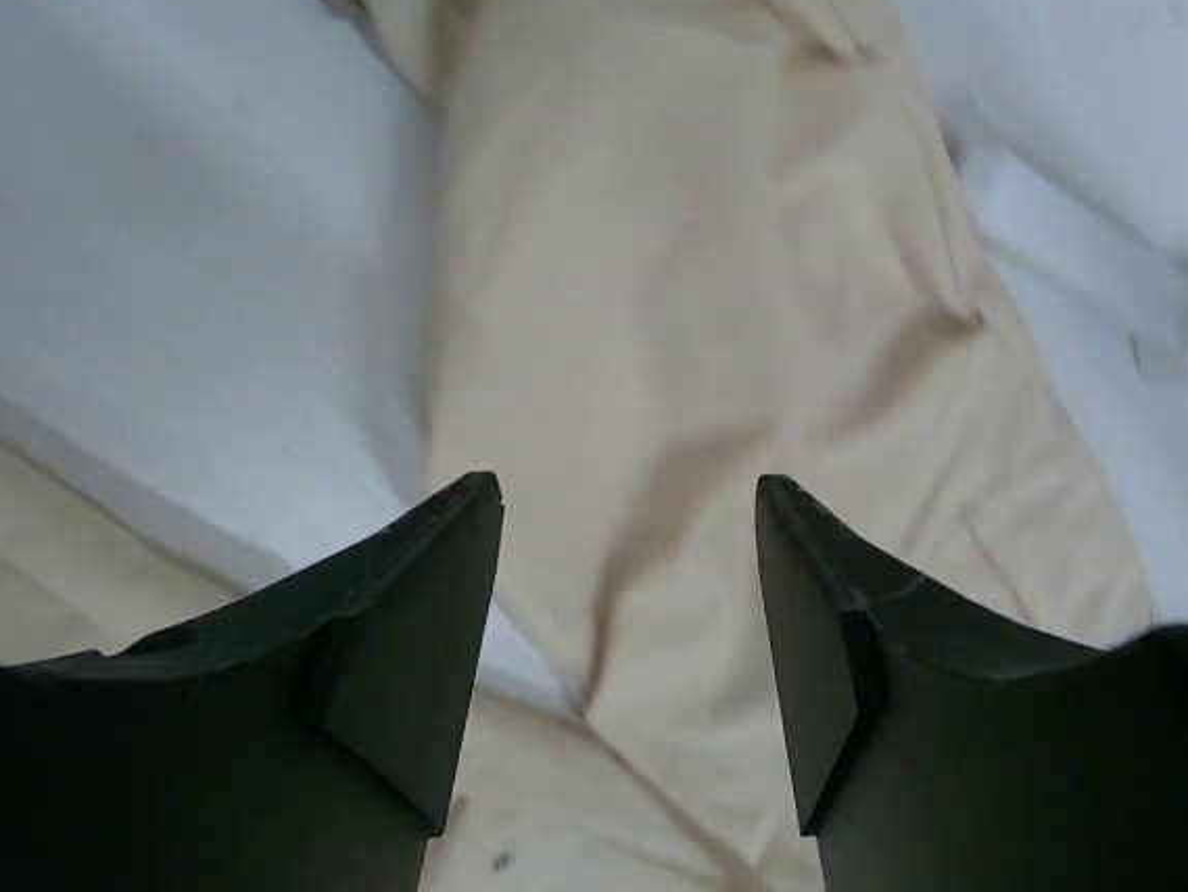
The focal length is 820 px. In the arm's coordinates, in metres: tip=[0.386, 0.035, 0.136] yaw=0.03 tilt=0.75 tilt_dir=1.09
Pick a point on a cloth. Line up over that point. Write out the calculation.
Cloth: at (719, 276)
Where the gripper would land: (488, 365)
Offset right in the image ≈ 0.082 m
Offset up in the image ≈ 0.025 m
Image right, in the arm's axes = (cos(yaw), sin(yaw)) = (cos(0.03), sin(0.03)) = (1.000, 0.030)
Image up, in the arm's axes = (-sin(yaw), cos(yaw)) = (-0.030, 1.000)
Move = offset right * image right + offset up * image up = 0.082 * (1.000, 0.030) + 0.025 * (-0.030, 1.000) = (0.081, 0.027) m
Target = tip + move = (0.386, 0.035) + (0.081, 0.027) = (0.467, 0.062) m
Length of the move = sqrt(0.081^2 + 0.027^2) = 0.085 m
Lined up before moving (within 0.02 m)? 0.085 >= 0.02, so no
